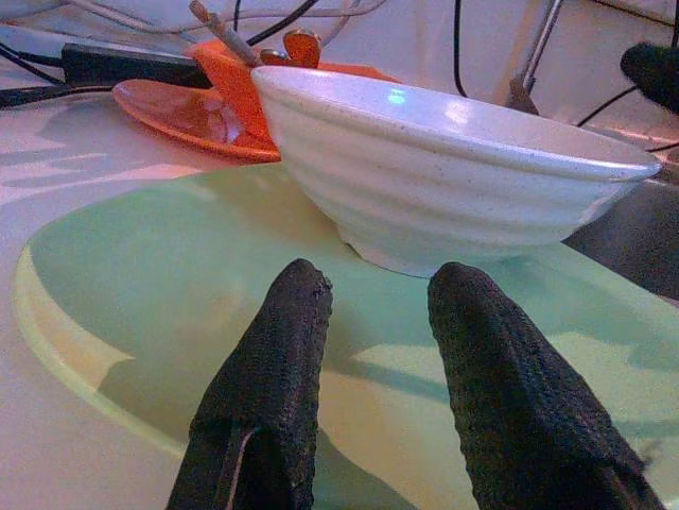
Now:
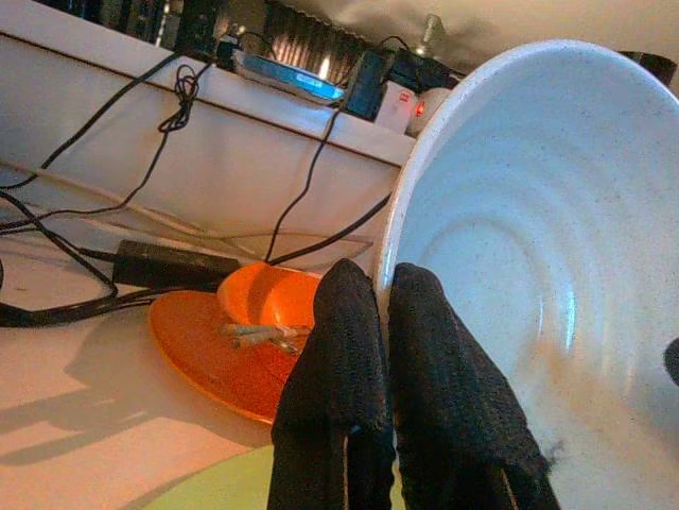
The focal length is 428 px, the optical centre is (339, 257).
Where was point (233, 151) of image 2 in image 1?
out of view
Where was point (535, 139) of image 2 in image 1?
out of view
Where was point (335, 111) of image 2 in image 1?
out of view
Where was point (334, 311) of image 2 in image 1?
on the gripper
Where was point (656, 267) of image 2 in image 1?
out of view
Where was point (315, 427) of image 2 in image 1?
on the gripper
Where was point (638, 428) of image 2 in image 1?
out of view
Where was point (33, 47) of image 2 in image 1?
out of view
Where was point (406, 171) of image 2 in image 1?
moved
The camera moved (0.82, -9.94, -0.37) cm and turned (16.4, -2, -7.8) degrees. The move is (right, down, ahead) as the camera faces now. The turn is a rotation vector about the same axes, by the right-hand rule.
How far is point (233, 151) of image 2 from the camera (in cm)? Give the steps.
Match in image 1: out of view, so can't triangulate
Estimated depth: about 50.7 cm
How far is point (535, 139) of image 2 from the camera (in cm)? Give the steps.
Match in image 1: out of view, so can't triangulate
Estimated depth: about 14.6 cm
